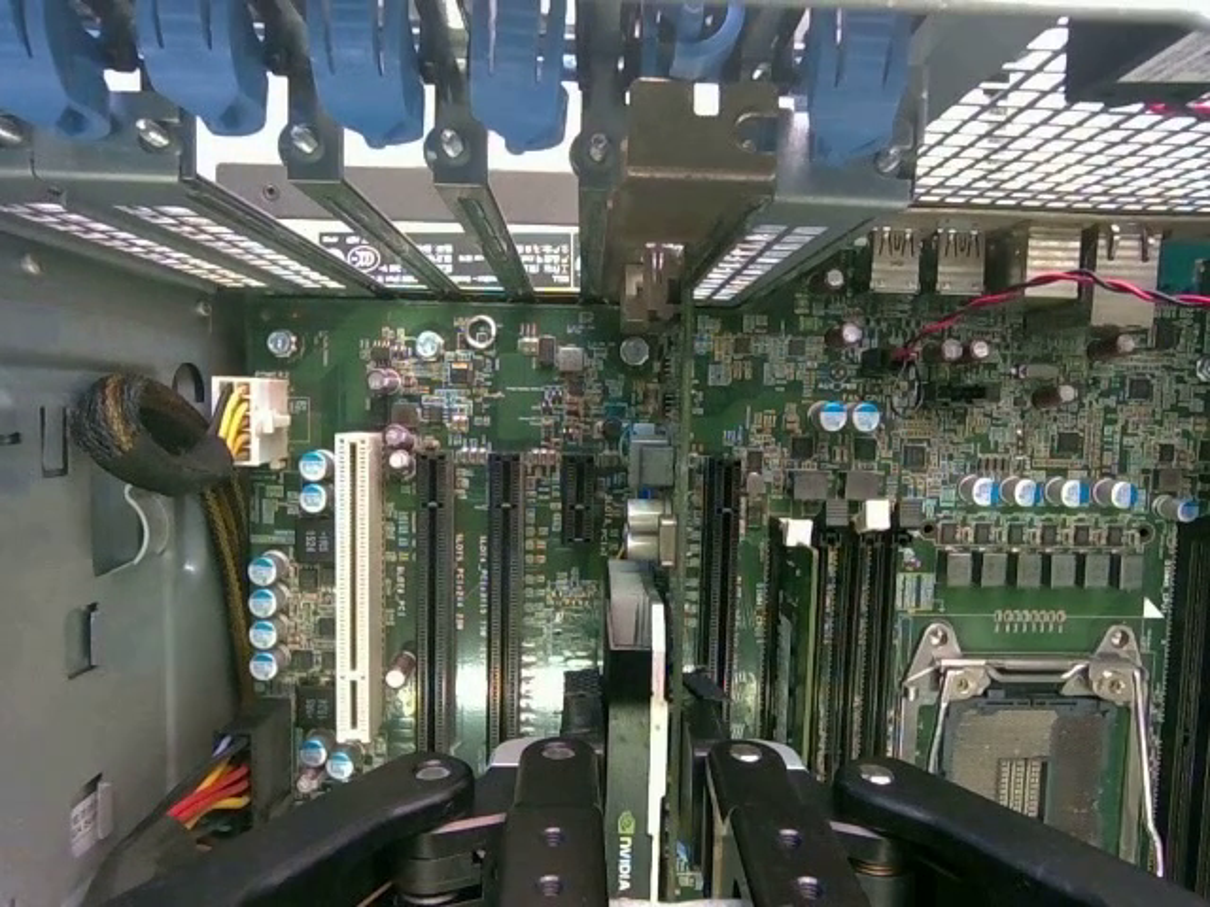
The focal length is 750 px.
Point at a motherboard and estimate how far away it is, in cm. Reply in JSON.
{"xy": [910, 556], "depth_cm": 21.9}
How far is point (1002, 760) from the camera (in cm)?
22.3
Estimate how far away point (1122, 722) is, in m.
0.224
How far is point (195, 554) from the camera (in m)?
0.199
